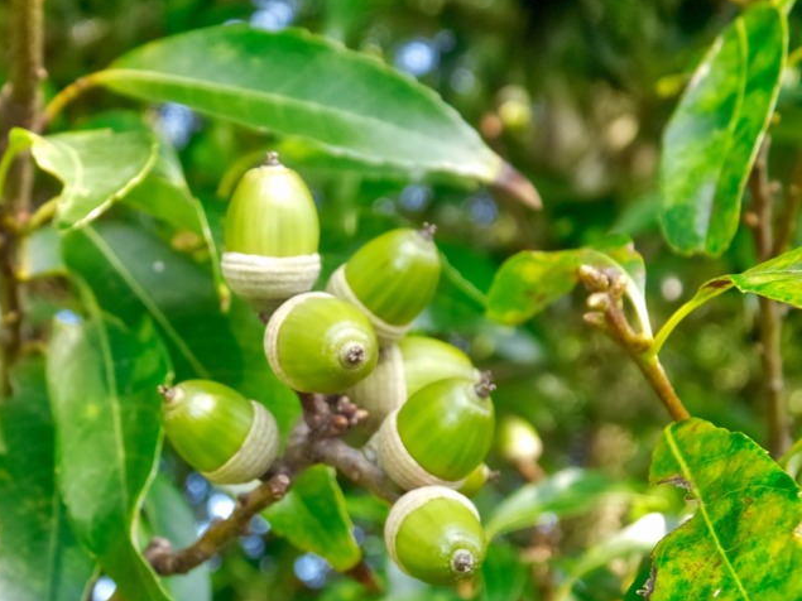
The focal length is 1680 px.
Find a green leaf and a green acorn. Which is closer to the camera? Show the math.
Green leaf: pixel (315, 97), depth ≈ 28.3 cm
Green acorn: pixel (270, 236), depth ≈ 22.3 cm
Depths: 22.3 < 28.3
Closer: green acorn
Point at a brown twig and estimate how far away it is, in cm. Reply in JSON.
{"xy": [768, 304], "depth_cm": 28.7}
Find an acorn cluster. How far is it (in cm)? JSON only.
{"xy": [350, 362], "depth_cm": 21.0}
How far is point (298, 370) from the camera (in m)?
0.213
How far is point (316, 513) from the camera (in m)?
0.257
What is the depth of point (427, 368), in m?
0.232
